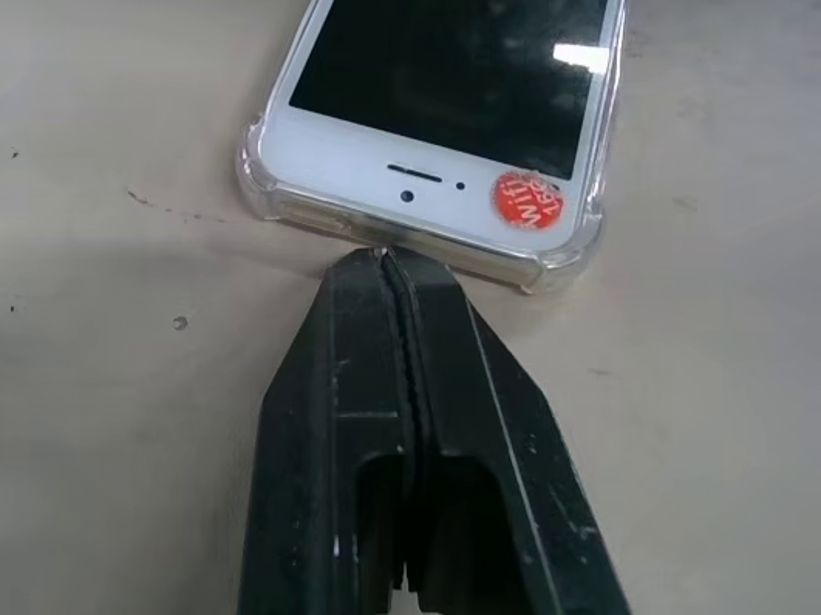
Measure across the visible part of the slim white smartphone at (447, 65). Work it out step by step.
Real size ≈ 5.9 cm
Endpoints: (291, 47), (615, 86)
Size in pixels = √((615 − 291)² + (86 − 47)²) = 326 px
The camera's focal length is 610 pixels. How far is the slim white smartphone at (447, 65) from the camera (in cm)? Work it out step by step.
Distance = focal length × real size / size in pixels = 610 × 5.9 / 326 = 11.0 cm
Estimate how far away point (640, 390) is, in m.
0.10
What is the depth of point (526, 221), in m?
0.10
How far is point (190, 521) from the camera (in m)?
0.09
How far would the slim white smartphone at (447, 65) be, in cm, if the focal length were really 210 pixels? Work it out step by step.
Distance = focal length × real size / size in pixels = 210 × 5.9 / 326 = 3.8 cm
